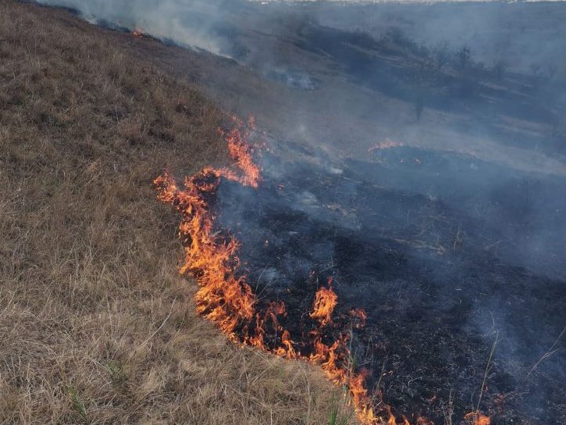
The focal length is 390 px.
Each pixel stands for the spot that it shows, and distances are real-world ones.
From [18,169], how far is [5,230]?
150 cm

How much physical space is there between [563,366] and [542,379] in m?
0.36

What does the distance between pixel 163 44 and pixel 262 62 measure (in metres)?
8.89

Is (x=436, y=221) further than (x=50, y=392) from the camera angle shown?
Yes

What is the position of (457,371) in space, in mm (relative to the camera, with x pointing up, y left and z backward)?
(-1483, -1633, -3645)

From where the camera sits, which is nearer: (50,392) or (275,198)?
(50,392)

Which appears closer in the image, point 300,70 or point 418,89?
point 418,89

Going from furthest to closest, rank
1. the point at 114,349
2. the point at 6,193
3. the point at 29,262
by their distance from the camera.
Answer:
the point at 6,193, the point at 29,262, the point at 114,349

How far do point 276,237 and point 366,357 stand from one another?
96.6 inches

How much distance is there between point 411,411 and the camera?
3.24 m

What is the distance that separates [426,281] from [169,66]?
1120cm

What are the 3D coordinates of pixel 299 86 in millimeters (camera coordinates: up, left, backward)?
(6670, -873, -20771)

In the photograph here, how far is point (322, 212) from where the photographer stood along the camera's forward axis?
7194mm

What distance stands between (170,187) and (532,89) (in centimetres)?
2761

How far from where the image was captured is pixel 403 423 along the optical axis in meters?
3.16

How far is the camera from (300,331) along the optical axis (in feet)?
13.4

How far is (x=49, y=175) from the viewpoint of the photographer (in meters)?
5.19

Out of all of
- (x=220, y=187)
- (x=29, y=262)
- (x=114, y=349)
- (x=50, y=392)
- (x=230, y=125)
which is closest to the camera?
(x=50, y=392)

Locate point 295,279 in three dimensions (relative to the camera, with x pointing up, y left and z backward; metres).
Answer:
(-0.84, -0.16, -4.93)

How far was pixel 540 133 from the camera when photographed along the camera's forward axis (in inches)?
742

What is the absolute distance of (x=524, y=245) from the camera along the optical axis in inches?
272

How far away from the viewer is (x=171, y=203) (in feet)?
19.5

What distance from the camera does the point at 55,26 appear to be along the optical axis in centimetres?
1048
